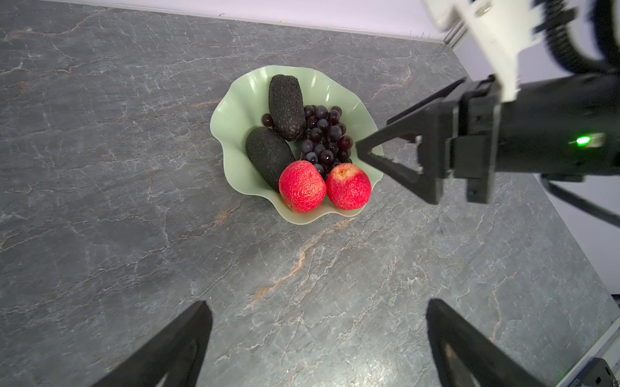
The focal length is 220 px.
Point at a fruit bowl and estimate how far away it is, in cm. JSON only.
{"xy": [242, 108], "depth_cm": 29.1}
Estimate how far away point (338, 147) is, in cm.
29.5
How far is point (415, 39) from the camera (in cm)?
60.5
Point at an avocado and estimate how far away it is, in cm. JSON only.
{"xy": [268, 151], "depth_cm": 27.4}
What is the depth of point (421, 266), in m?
0.33
